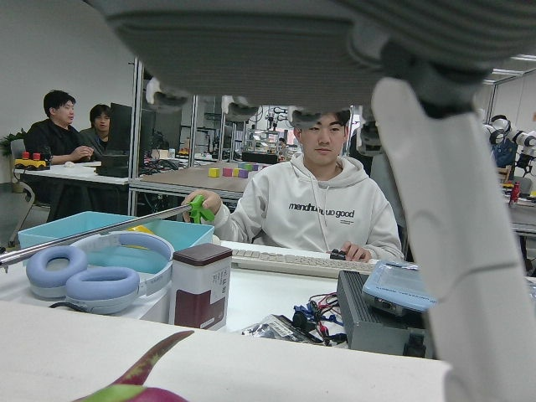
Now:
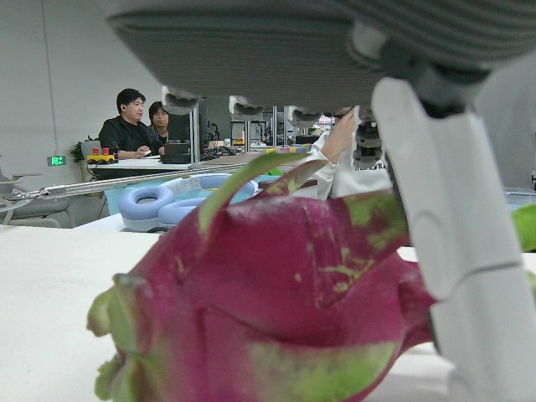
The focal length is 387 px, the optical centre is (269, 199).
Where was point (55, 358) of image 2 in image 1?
out of view
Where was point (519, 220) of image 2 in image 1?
out of view
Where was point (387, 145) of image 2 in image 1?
on the gripper
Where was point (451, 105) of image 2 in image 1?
on the gripper
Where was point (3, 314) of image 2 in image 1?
out of view
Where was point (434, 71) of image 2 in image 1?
on the gripper
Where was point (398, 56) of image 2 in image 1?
on the gripper
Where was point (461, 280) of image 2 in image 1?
on the gripper
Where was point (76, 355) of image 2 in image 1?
out of view
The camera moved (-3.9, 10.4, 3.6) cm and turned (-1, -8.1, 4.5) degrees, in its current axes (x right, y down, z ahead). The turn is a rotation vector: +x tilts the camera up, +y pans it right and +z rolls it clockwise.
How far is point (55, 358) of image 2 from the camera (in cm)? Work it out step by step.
Same point in image 1: out of view, so can't triangulate
Depth by eye: about 22.5 cm
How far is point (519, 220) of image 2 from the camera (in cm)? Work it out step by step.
Same point in image 1: out of view, so can't triangulate
Depth by eye: about 13.5 cm
